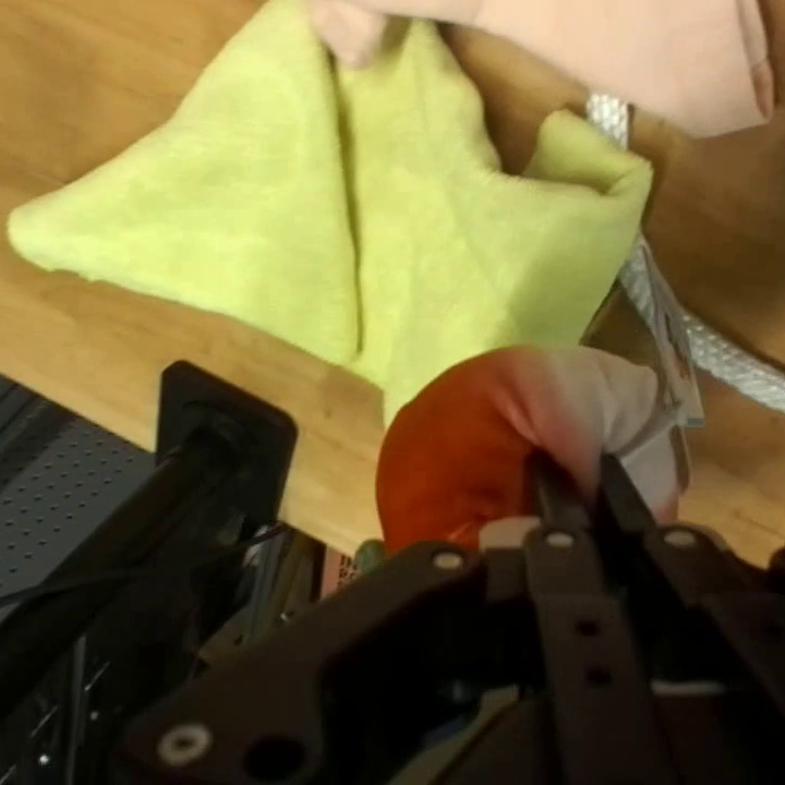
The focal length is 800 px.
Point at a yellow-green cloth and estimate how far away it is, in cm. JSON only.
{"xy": [312, 210], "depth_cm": 30.4}
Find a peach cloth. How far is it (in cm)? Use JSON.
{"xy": [666, 52], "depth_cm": 22.8}
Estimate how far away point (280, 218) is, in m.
0.311
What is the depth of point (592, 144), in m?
0.258
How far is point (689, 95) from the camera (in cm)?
23.2
